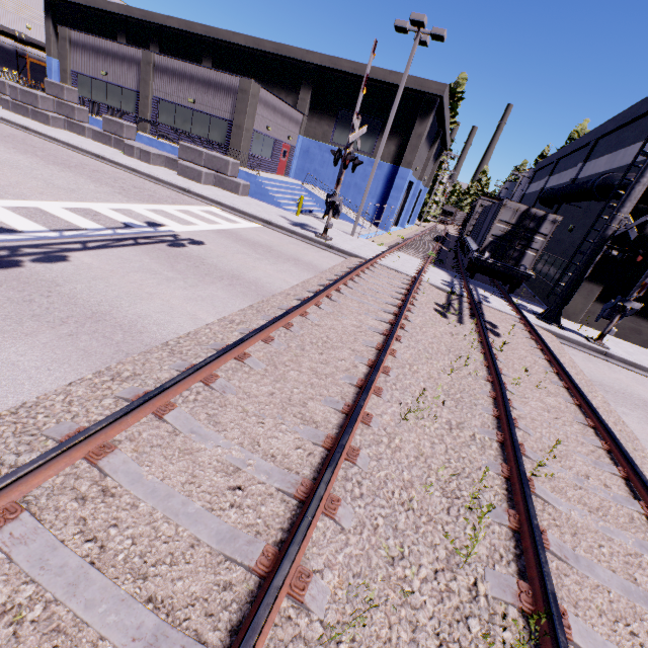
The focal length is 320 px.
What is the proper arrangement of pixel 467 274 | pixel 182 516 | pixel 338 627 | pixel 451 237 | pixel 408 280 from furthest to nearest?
pixel 451 237, pixel 467 274, pixel 408 280, pixel 182 516, pixel 338 627

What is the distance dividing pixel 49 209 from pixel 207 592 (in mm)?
10691

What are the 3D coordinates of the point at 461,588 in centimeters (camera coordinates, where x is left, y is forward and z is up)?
(-126, 298, -243)

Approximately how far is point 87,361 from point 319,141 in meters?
28.7

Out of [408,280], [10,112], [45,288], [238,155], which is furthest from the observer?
[10,112]

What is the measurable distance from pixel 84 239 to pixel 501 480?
9782 mm

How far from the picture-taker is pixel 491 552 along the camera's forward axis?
11.1ft

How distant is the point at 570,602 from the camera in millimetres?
3152

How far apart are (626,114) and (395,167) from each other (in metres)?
13.9

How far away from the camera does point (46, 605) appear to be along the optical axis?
2.06 metres

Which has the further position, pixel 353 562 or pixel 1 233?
pixel 1 233

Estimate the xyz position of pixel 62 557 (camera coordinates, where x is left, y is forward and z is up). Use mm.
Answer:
(1832, 2268, -1633)

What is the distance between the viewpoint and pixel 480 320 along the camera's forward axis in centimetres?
1050

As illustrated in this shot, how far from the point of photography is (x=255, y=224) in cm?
1527

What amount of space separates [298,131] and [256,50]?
7.18m

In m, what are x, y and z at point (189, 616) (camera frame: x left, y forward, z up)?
(0.91, 2.21, -1.99)

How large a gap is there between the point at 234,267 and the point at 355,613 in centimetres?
814

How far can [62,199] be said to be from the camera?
9.95 metres

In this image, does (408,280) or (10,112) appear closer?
(408,280)

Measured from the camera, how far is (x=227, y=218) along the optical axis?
14.6 m

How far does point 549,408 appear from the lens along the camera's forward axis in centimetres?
689

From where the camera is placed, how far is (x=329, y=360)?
5.83m

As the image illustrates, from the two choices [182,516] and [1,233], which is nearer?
[182,516]
